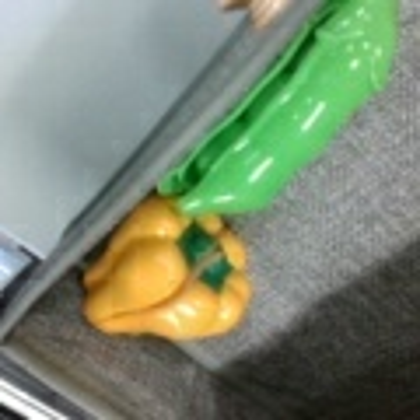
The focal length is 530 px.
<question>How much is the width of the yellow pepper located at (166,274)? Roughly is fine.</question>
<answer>5 cm</answer>
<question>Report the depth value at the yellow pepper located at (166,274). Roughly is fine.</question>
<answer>16 cm</answer>
